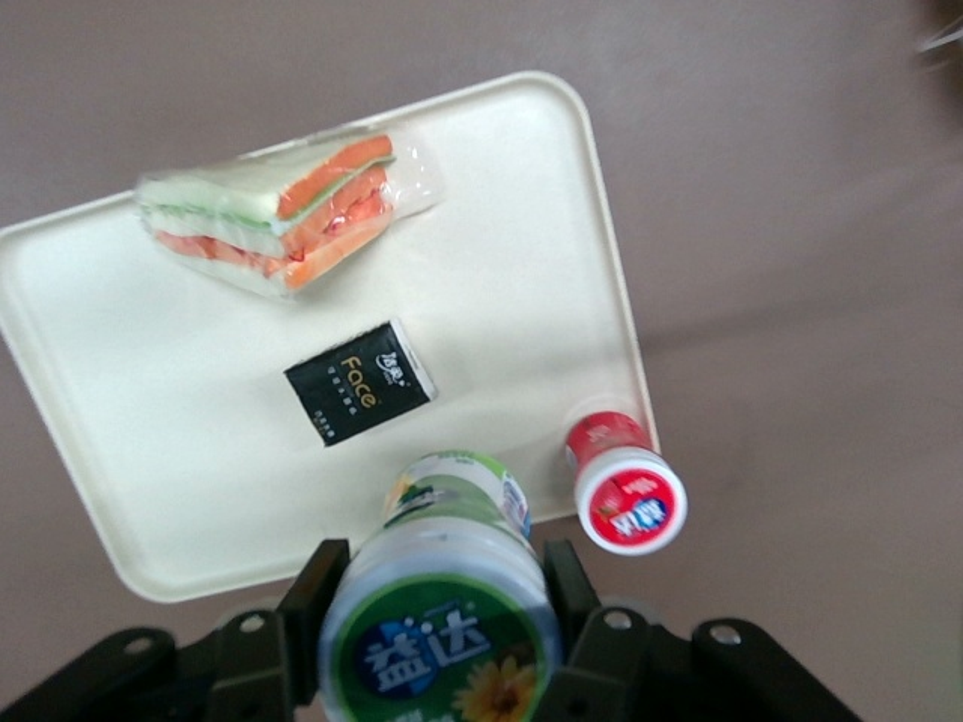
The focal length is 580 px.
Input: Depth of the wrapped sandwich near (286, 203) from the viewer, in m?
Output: approx. 0.253 meters
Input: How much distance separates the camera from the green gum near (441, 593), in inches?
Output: approx. 4.7 inches
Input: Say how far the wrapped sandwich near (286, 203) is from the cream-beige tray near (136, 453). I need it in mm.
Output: approx. 244 millimeters
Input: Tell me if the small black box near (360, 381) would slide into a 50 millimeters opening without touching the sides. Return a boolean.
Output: false
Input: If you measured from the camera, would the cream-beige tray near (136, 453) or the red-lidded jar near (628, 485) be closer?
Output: the red-lidded jar
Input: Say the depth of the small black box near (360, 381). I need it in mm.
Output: approx. 342 millimeters
